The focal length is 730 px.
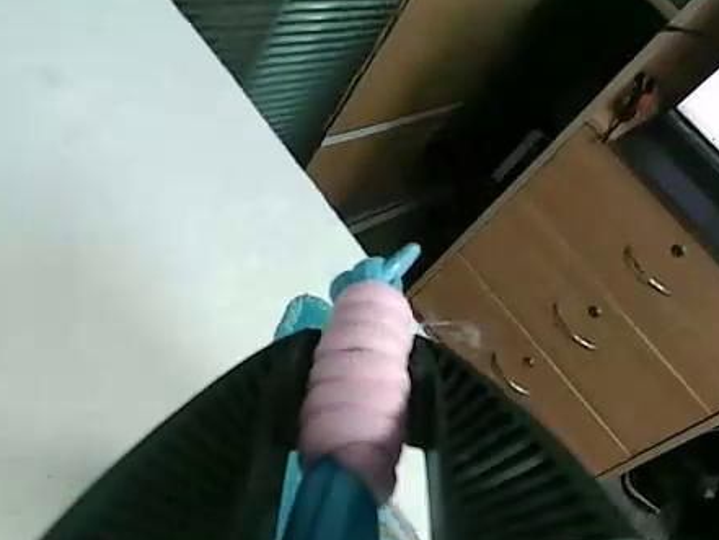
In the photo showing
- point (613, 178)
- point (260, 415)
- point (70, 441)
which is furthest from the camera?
point (613, 178)

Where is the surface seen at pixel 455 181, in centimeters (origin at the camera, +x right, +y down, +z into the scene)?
(26.2, -24.0, 198.1)

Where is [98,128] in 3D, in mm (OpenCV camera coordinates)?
(-175, -95, 500)

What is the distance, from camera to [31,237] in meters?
0.435

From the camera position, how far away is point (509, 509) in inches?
3.59

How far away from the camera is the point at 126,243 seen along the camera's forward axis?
1.517 ft

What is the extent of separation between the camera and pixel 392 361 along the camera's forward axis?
0.125 metres

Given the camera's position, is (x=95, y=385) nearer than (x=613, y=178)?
Yes

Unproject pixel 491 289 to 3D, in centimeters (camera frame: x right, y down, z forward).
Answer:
(26.2, 3.9, 144.6)

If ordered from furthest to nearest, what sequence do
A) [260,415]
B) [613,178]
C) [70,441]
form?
[613,178] > [70,441] > [260,415]

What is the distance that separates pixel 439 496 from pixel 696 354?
1.275 metres

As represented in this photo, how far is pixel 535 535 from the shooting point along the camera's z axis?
87 millimetres

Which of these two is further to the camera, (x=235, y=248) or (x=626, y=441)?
(x=626, y=441)

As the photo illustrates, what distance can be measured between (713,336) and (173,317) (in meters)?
1.034

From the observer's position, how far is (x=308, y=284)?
1.694 ft

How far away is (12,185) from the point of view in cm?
44.6

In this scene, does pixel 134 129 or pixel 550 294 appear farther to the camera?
pixel 550 294

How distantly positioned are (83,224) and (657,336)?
1.070 meters

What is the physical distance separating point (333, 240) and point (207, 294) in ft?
0.380

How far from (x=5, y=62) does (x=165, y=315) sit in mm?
205

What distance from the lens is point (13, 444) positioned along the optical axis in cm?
37.4

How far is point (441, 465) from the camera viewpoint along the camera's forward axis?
101mm

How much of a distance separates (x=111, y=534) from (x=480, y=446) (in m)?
0.049
